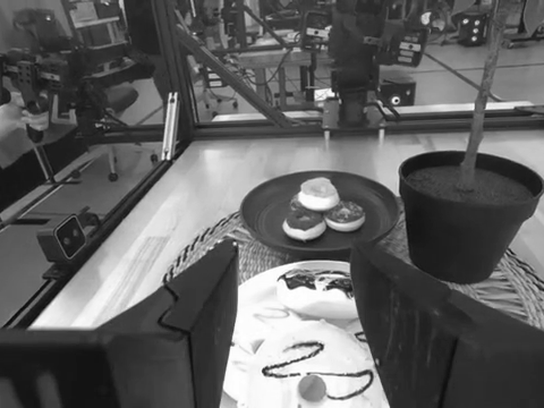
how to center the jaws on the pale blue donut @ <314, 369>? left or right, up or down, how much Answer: Right: 2.4 cm, down: 11.4 cm.
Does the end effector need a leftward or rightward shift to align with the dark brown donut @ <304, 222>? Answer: Right.
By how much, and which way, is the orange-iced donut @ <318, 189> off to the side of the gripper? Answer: Right: 6.3 cm.
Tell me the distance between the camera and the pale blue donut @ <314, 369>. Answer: ~22.0 cm.
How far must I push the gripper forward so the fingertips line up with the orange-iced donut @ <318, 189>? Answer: ~33.1 cm.
